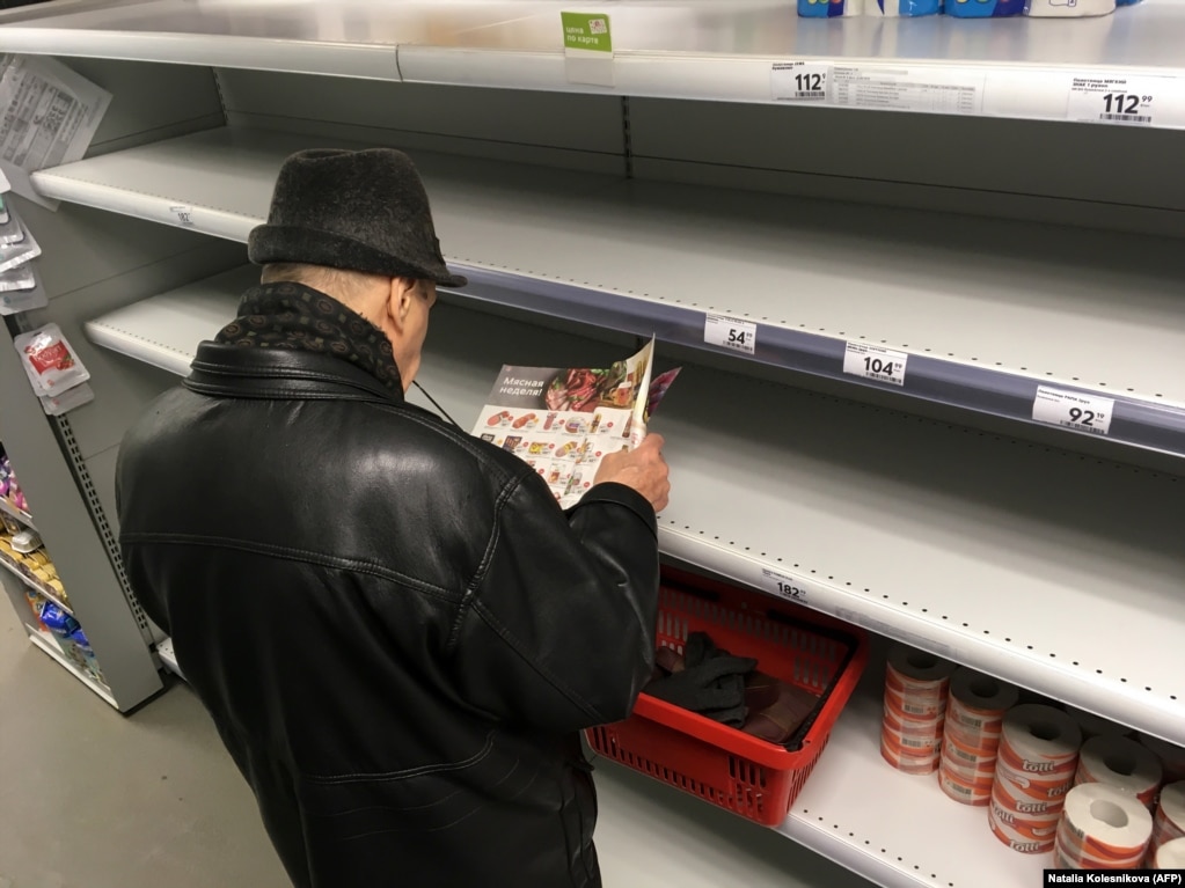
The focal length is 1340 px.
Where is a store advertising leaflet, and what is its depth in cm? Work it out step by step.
Position in the image: (572, 417)
Edges: (477, 435), (677, 374)
Size in the image = sqrt((677 - 477)^2 + (435 - 374)^2) = 209 px
Real size: about 26.1 cm
Depth = focal length * real size / size in the image = 1340 * 26.1 / 209 = 167.3 cm
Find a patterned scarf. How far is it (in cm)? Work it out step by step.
Position in the image: (312, 328)
Edges: (239, 305), (393, 354)
Size in the image = sqrt((393 - 239)^2 + (354 - 305)^2) = 162 px
Real size: about 15.7 cm
Depth = focal length * real size / size in the image = 1340 * 15.7 / 162 = 129.9 cm
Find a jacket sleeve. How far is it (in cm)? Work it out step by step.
Position in the image: (561, 610)
Edges: (525, 724), (601, 484)
Size in the image = sqrt((601 - 525)^2 + (724 - 484)^2) = 252 px
Real size: about 25.0 cm
Depth = focal length * real size / size in the image = 1340 * 25.0 / 252 = 132.9 cm
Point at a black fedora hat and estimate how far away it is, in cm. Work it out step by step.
Position in the image: (353, 217)
Edges: (272, 200), (433, 230)
Size in the image = sqrt((433 - 272)^2 + (230 - 200)^2) = 164 px
Real size: about 16.2 cm
Depth = focal length * real size / size in the image = 1340 * 16.2 / 164 = 132.4 cm
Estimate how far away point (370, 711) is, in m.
1.346
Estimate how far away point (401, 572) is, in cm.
126.2
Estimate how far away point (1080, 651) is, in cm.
134.8
